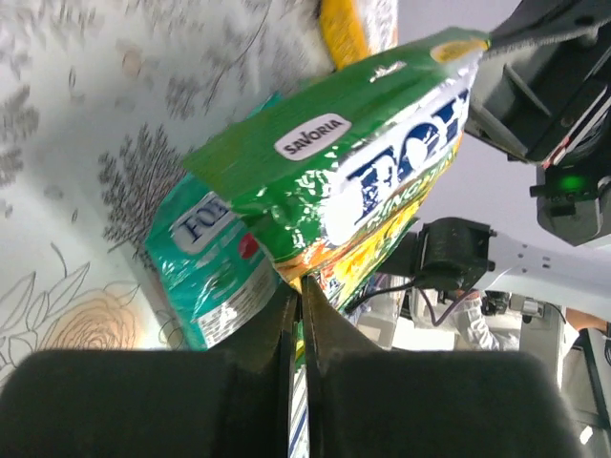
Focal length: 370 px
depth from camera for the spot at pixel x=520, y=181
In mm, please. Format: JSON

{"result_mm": 704}

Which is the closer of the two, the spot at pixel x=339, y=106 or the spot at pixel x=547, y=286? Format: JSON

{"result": "spot at pixel x=339, y=106"}

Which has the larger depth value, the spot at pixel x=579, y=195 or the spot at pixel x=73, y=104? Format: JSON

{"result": "spot at pixel x=579, y=195"}

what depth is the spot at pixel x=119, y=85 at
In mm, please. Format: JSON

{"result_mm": 127}

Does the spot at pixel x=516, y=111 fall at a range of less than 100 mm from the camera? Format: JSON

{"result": false}

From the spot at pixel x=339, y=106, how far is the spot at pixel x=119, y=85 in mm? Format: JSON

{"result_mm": 76}

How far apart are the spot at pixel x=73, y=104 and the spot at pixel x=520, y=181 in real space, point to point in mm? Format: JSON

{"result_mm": 764}

